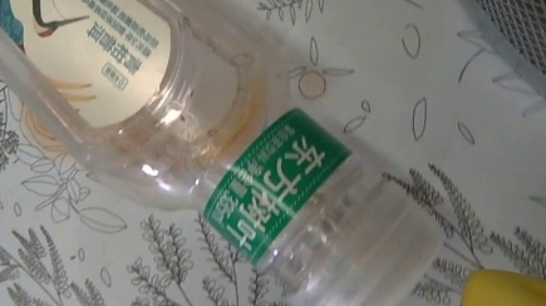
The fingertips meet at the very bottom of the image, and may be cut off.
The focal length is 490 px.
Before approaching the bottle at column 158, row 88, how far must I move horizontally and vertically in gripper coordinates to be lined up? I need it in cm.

1.4 cm to the left / 2.7 cm up

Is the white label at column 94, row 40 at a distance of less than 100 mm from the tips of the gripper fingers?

Yes

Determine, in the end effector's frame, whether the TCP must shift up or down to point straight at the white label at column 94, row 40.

Up

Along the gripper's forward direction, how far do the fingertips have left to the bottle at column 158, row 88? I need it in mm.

Around 38 mm

